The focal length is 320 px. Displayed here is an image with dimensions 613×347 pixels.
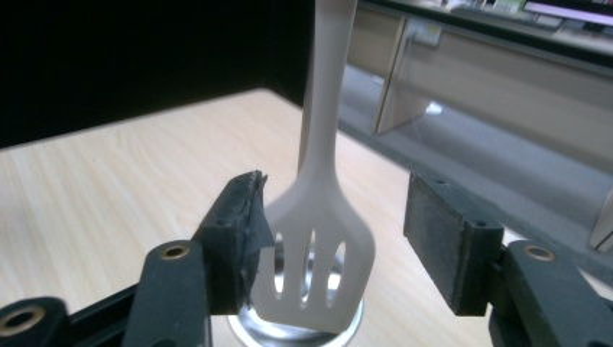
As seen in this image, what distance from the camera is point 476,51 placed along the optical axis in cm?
144.5

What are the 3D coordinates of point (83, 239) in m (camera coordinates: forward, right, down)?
(0.371, -0.265, 0.079)

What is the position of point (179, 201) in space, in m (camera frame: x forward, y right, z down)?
(0.439, -0.176, 0.040)

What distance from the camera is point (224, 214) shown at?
77mm

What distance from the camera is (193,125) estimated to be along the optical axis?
60.7cm

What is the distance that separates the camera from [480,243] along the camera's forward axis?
0.229 feet

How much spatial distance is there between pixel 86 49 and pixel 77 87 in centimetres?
7.1

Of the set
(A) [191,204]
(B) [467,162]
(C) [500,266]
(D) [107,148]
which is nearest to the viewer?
(C) [500,266]

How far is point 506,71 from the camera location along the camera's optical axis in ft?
4.55

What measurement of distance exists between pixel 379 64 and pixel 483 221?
6.300 ft

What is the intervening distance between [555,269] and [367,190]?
1.439ft

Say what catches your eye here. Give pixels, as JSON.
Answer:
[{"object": "slotted spatula", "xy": [318, 245]}]

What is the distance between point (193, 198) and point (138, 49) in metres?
0.37

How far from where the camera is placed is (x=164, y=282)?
0.06 m

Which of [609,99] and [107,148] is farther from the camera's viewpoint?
[609,99]

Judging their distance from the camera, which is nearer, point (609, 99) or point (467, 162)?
point (609, 99)

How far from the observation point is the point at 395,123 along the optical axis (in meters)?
2.08

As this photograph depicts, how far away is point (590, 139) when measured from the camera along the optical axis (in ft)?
4.12
